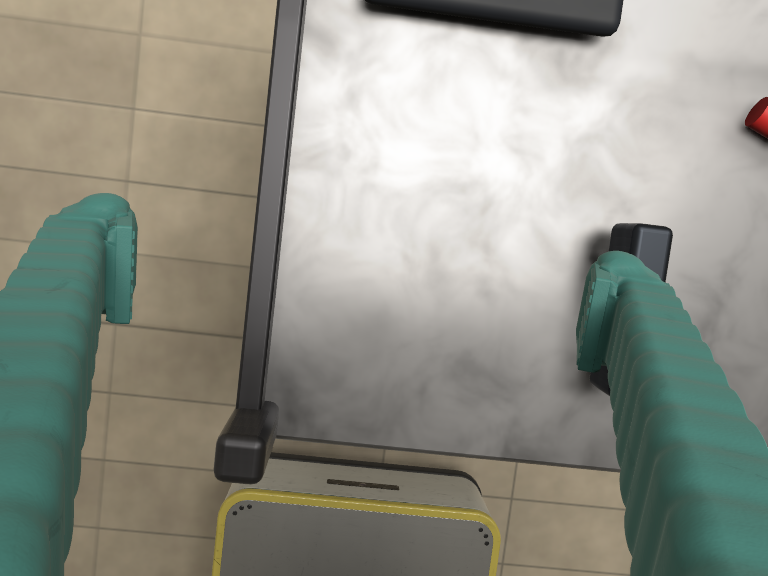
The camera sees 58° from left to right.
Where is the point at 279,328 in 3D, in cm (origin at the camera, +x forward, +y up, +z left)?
(56.5, -3.3, 8.5)

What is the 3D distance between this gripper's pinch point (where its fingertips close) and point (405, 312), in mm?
269

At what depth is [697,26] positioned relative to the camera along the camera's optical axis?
55.9 centimetres

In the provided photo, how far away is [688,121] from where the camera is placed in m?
0.567

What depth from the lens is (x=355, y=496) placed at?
1276 mm

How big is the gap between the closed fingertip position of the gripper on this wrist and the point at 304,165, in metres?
0.272

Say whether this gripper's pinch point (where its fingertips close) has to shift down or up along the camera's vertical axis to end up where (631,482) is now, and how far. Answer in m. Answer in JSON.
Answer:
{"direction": "down", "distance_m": 0.050}

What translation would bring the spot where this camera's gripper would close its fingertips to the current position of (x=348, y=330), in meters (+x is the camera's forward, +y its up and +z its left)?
(0.265, -0.040, 0.020)

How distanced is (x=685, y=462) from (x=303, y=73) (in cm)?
48.1

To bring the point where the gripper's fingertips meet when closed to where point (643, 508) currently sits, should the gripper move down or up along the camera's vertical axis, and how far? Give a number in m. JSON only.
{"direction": "down", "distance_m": 0.050}

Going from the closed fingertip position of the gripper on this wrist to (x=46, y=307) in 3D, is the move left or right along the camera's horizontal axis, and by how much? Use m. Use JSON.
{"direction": "left", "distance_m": 0.071}

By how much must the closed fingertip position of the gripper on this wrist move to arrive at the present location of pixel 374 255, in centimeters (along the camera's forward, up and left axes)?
(26.1, 2.1, -0.1)

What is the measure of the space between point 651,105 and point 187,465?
4.140ft

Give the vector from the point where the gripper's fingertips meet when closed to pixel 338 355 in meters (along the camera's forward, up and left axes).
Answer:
(0.267, -0.061, 0.028)

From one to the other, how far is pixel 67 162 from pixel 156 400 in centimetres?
52.9

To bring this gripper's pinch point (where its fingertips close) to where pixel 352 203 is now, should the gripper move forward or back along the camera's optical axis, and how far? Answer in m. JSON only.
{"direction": "forward", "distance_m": 0.255}

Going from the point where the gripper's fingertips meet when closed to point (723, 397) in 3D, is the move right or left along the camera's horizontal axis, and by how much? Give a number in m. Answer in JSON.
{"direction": "right", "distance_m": 0.086}

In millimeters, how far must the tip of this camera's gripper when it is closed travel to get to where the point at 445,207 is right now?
273

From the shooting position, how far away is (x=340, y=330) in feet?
1.863

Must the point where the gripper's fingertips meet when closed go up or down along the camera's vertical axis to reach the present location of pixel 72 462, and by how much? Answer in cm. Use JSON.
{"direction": "down", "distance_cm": 3.6}
